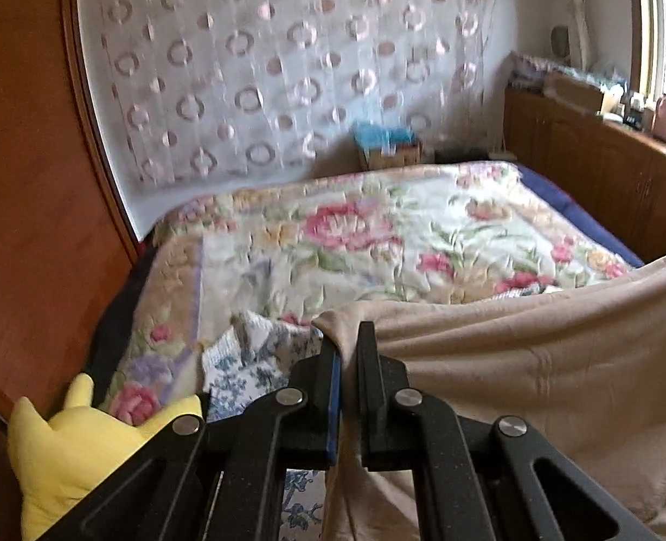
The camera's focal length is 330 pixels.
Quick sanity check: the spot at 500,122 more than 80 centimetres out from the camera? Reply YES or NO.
YES
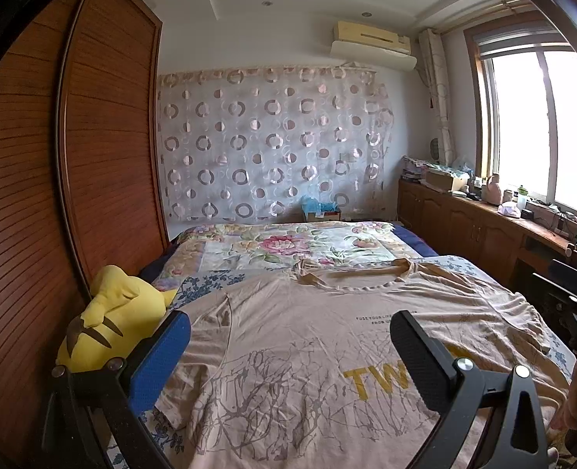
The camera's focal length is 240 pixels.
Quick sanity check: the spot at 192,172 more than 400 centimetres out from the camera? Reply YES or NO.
NO
